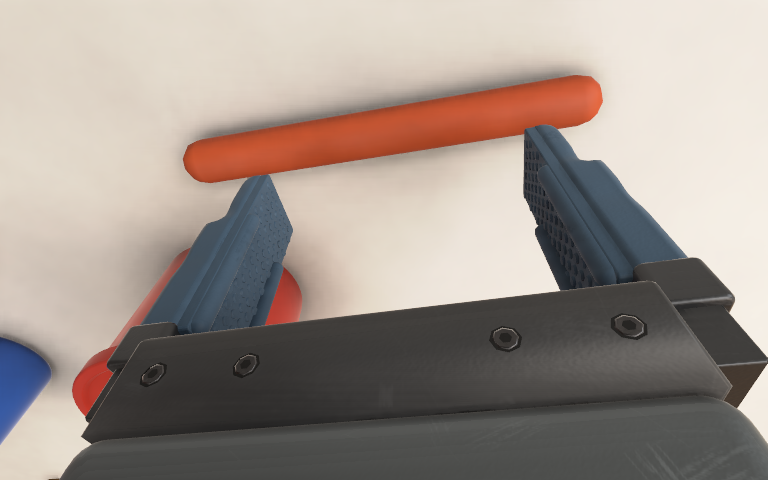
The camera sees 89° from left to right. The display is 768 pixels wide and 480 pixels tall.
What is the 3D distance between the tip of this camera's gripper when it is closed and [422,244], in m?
0.10

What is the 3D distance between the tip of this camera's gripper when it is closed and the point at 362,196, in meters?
0.07

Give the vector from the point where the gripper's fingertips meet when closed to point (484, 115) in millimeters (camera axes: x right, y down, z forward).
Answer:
(38, -32, 17)

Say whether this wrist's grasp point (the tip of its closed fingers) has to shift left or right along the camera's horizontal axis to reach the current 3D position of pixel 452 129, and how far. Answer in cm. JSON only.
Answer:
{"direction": "right", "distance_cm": 2.5}

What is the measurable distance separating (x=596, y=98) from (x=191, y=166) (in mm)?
186

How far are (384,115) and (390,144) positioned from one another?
0.043 feet

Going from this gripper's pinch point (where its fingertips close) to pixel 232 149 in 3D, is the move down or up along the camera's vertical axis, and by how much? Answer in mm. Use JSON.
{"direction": "up", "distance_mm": 21}

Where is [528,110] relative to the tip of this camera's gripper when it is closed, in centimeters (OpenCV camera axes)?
(5.7, -3.4, 1.5)

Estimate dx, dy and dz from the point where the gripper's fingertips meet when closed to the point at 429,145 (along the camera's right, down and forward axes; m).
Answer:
(0.016, -0.022, 0.027)

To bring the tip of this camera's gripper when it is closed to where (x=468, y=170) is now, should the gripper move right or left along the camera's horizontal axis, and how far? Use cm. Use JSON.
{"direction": "right", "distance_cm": 4.0}

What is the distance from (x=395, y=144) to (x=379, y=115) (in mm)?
15

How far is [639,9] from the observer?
161 millimetres

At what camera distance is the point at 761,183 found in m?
0.21

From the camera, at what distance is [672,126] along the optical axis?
191 millimetres

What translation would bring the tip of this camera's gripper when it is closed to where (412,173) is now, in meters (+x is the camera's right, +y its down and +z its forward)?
(0.010, -0.014, 0.059)

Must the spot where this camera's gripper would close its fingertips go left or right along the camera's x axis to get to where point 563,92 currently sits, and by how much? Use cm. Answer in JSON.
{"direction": "right", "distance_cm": 7.1}

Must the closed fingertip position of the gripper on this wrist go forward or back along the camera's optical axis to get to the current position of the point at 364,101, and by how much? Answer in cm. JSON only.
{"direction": "forward", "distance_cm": 3.6}

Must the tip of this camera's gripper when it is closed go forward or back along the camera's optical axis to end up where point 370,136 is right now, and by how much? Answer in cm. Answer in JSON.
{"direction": "forward", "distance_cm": 2.4}

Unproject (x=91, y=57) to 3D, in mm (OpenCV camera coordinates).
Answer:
(-134, -84, 178)

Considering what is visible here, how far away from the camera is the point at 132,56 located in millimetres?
178
